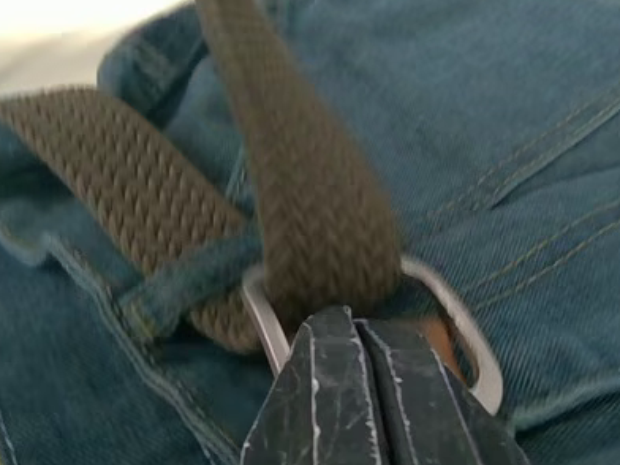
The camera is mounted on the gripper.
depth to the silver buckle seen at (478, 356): 4.8 inches.
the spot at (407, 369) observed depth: 2.8 inches.
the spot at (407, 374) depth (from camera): 2.8 inches.
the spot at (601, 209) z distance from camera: 6.4 inches.
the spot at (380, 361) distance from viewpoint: 2.9 inches.
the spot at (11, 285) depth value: 6.3 inches.
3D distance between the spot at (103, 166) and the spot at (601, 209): 5.1 inches.
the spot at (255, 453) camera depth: 2.4 inches.
